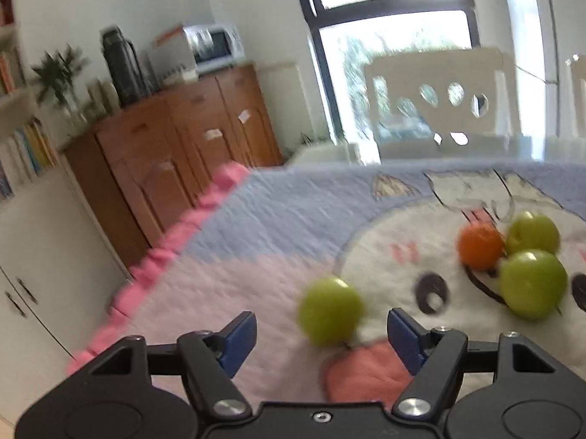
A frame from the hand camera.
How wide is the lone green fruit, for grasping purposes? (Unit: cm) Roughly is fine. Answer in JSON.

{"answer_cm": 4}

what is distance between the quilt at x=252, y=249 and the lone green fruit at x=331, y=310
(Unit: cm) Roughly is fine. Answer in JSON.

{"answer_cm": 15}

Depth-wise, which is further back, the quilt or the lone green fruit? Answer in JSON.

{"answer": "quilt"}

